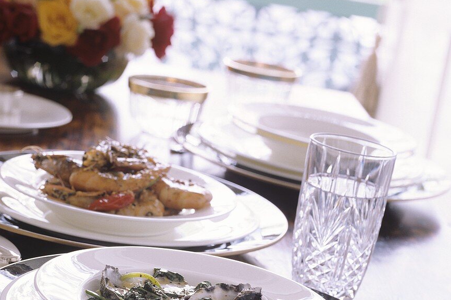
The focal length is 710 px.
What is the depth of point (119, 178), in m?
0.914
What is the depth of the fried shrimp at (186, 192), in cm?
94.3
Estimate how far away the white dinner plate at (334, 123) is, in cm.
143.1
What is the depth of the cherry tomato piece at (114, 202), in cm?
89.4
